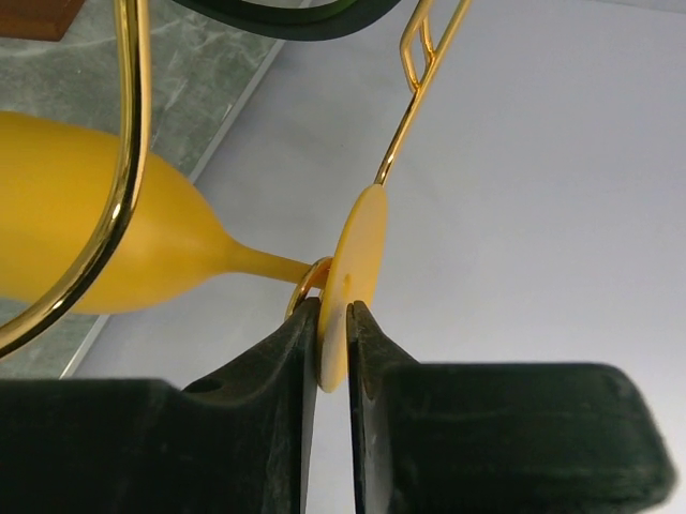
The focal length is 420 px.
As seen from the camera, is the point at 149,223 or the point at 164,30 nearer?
the point at 149,223

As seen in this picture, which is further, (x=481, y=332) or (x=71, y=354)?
(x=71, y=354)

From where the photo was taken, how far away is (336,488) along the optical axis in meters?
0.327

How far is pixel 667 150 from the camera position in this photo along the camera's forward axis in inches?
13.13

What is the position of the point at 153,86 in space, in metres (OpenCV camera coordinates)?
(-0.160, -0.136, 0.339)

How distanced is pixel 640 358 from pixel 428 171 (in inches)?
8.76

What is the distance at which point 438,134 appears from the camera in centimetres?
39.9

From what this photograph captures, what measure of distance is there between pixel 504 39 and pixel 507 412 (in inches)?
18.12

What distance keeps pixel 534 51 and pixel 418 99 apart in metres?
0.302

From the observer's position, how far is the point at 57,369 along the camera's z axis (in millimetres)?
372

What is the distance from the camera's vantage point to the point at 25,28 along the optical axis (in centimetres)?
24.8

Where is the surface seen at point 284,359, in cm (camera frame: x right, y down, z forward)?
(-1.4, 2.2, 8.7)

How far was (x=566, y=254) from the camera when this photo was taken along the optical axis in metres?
0.333

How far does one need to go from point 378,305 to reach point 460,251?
84 millimetres

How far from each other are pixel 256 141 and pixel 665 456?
1.522ft

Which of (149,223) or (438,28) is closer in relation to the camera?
(149,223)

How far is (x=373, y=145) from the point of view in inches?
16.39

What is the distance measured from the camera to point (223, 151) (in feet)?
1.500

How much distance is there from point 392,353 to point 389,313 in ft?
0.884

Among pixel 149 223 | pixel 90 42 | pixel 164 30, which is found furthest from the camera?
pixel 164 30

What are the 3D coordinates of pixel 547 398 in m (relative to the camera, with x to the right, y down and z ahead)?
(0.016, 0.011, 0.033)

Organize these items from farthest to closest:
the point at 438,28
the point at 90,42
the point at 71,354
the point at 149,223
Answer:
the point at 438,28, the point at 71,354, the point at 90,42, the point at 149,223

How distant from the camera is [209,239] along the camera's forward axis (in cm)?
15.9
